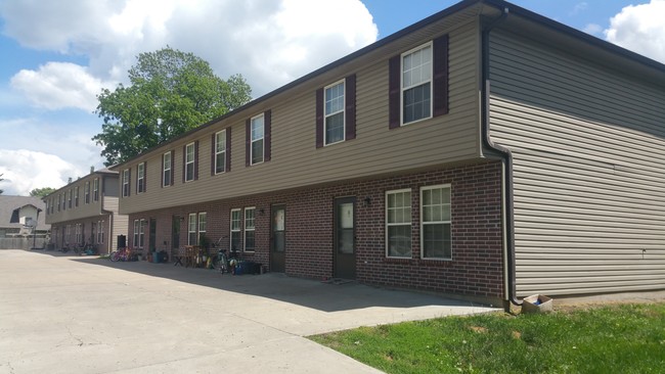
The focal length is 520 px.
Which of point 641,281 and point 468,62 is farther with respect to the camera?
point 641,281

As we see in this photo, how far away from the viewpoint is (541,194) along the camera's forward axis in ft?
33.4

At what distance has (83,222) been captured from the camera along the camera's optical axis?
136ft

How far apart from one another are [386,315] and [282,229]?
8020mm

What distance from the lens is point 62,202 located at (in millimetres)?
45781

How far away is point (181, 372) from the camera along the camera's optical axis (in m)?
5.73

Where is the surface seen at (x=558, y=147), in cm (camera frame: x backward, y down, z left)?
(-1062, -80, -458)

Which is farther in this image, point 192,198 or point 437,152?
point 192,198

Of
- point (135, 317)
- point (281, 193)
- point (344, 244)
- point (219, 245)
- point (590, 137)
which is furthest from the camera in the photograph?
point (219, 245)

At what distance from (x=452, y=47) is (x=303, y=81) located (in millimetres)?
4842

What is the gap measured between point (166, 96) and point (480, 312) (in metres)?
40.4

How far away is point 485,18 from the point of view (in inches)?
374

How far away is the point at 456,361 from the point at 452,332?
1197 mm

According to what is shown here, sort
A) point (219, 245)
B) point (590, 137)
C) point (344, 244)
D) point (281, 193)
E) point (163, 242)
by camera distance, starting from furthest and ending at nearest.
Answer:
1. point (163, 242)
2. point (219, 245)
3. point (281, 193)
4. point (344, 244)
5. point (590, 137)

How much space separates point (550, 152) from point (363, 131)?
4023mm

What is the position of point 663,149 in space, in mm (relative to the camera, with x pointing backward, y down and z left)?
(-12984, -926, -8208)

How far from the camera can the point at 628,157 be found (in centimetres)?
1205

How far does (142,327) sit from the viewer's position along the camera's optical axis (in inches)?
318

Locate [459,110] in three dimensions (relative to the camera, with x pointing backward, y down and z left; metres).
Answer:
(-9.67, -1.41, -2.35)

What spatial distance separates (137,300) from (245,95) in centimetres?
4102

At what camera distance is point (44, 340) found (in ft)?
23.7

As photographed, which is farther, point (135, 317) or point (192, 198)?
point (192, 198)

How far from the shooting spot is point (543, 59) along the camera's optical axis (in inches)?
419
